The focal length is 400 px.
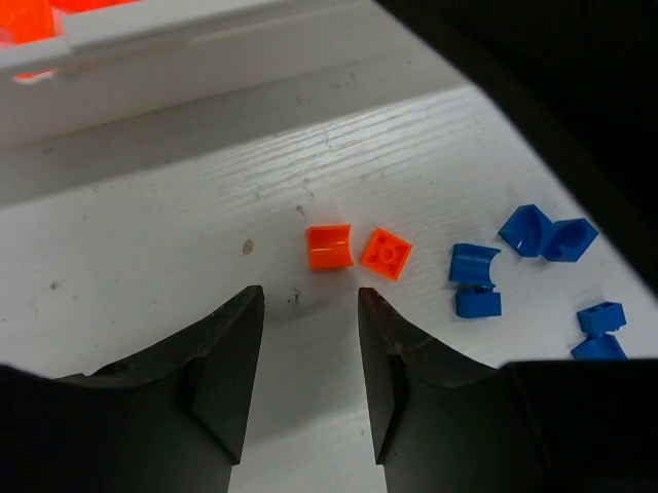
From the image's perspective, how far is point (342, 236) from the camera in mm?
156

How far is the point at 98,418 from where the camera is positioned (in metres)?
0.048

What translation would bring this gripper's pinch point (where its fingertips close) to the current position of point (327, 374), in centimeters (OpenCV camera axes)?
(0.4, 3.2, 0.9)

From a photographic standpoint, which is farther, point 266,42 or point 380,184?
point 380,184

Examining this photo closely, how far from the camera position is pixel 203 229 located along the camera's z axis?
151mm

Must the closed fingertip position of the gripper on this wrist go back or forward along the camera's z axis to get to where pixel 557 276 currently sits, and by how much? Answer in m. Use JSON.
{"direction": "forward", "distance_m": 0.024}

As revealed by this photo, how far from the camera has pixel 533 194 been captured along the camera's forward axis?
17.2 cm

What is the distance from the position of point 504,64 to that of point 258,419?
149 millimetres

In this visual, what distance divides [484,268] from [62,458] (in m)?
0.151

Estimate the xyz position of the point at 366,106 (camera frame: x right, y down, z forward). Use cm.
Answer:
(1.4, -5.8, 16.1)

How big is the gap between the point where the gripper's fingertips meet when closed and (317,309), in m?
0.010

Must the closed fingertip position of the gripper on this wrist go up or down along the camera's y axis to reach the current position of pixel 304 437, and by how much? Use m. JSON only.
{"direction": "down", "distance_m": 0.056}

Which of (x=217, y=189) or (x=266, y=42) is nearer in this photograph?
(x=266, y=42)

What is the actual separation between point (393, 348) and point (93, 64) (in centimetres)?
9.9

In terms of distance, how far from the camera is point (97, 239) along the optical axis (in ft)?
0.477

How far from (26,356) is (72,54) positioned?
109mm

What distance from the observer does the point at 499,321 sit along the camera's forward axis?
6.67 inches

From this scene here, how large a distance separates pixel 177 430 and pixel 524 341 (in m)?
0.151

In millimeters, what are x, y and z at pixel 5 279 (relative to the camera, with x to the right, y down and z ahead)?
(-115, 10, 141)

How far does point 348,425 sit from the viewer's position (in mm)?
159

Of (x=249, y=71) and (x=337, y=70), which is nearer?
(x=249, y=71)

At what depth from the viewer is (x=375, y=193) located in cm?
16.1

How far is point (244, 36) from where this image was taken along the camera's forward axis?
0.352 feet

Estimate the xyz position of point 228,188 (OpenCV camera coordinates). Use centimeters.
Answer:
(-3.9, -2.4, 15.2)
